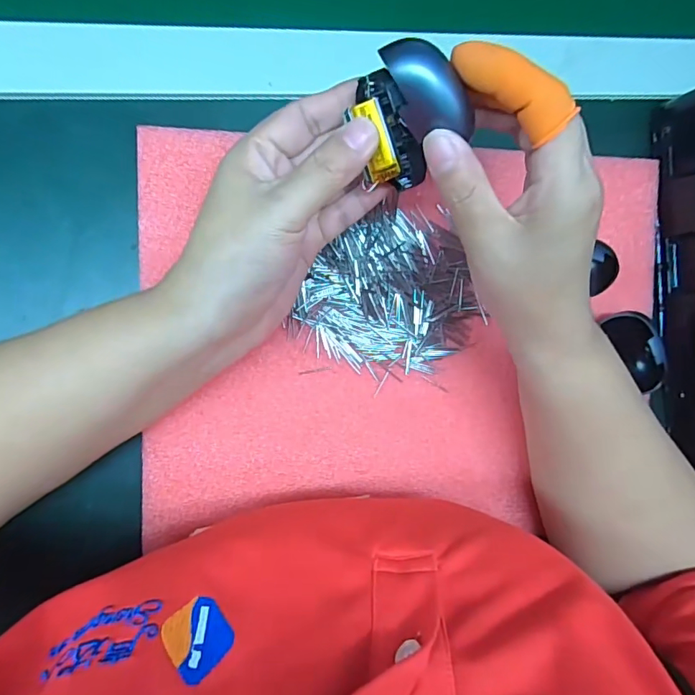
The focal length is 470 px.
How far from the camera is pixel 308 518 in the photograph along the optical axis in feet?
0.779

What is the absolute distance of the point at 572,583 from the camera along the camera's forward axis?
8.45 inches

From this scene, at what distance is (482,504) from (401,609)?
14.6cm

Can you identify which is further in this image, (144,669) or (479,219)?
(479,219)

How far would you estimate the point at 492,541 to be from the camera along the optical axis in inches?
9.24

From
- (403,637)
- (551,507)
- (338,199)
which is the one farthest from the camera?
(551,507)

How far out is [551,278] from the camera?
218 mm

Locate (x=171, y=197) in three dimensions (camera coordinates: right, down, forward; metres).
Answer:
(-0.104, -0.089, 0.282)

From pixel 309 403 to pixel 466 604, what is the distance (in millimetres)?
145

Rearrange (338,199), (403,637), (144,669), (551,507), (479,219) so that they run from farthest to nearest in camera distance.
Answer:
1. (551,507)
2. (338,199)
3. (479,219)
4. (403,637)
5. (144,669)

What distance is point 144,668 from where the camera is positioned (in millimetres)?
162

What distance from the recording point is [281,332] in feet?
0.968

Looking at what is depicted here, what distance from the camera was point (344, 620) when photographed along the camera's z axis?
197 millimetres

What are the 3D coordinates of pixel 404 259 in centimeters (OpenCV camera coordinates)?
(3.7, -5.7, 30.5)

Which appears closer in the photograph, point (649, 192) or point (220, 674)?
point (220, 674)

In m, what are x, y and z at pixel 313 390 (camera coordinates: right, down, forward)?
(-0.022, 0.028, 0.302)

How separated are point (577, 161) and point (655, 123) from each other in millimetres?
208

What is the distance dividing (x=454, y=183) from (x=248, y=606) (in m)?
0.201

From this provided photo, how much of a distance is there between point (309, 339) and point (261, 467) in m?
0.086

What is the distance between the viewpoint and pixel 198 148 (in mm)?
284

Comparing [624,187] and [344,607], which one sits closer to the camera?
[344,607]

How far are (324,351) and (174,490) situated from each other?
0.410ft

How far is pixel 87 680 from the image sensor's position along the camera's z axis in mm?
155
